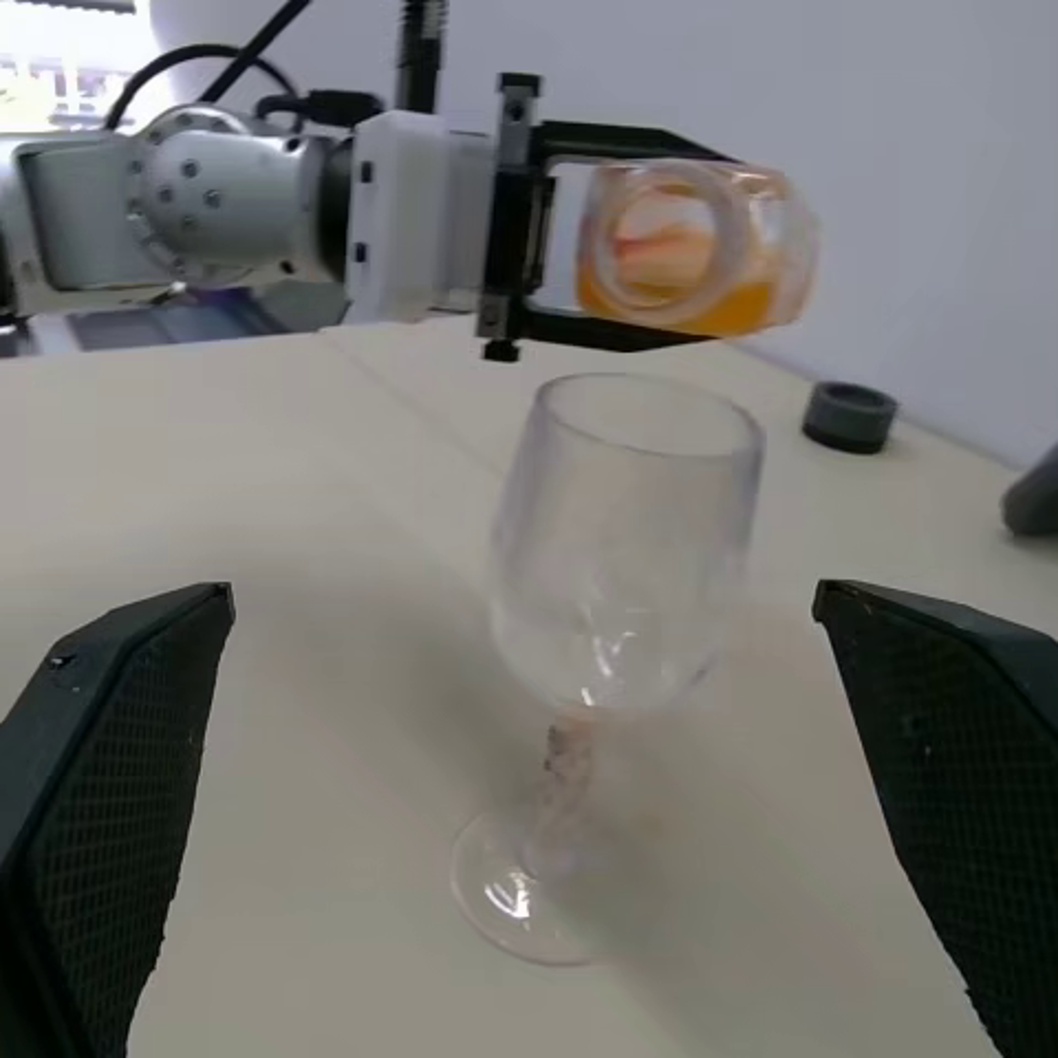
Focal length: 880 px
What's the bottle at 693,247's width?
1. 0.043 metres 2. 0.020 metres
1

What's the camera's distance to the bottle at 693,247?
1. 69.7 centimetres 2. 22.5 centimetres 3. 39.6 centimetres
2

